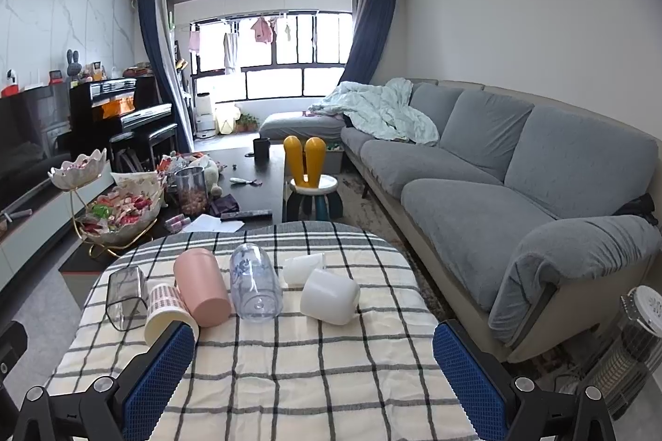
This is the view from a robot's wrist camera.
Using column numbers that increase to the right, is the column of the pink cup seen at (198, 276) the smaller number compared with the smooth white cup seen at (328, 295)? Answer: yes
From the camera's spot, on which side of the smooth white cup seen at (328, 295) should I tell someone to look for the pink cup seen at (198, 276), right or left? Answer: left
